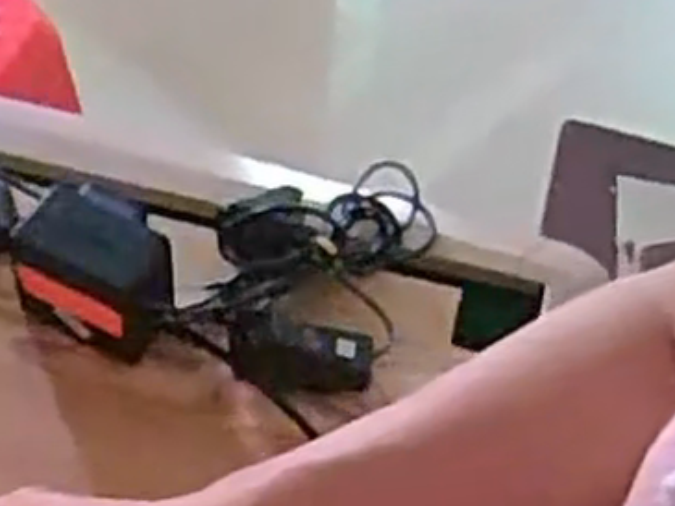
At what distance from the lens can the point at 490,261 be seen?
81.3 cm

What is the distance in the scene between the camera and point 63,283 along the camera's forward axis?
2.357ft

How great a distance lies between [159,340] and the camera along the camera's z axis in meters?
0.718

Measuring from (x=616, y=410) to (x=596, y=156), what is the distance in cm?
86.5

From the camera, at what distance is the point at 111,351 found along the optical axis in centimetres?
72.0

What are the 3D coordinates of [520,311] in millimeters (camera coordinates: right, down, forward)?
(107, 34, 797)

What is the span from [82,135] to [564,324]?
43.2cm

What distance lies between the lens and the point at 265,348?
72.4 cm

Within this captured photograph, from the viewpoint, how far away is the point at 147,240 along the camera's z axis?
2.357 ft

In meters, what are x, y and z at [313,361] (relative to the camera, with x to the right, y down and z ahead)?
(-0.013, 0.058, 0.730)

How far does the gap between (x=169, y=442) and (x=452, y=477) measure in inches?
9.61

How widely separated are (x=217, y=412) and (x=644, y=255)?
679 millimetres

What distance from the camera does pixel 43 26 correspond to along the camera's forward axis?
3.818 feet

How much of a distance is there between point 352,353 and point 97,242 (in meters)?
0.150

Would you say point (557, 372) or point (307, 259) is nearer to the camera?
point (557, 372)

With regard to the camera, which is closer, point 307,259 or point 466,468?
point 466,468

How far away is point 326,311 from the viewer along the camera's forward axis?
750 mm

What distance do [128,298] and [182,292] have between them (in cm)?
6.2

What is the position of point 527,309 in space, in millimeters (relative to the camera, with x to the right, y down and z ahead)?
(111, 33, 797)

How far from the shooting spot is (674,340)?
0.497 meters
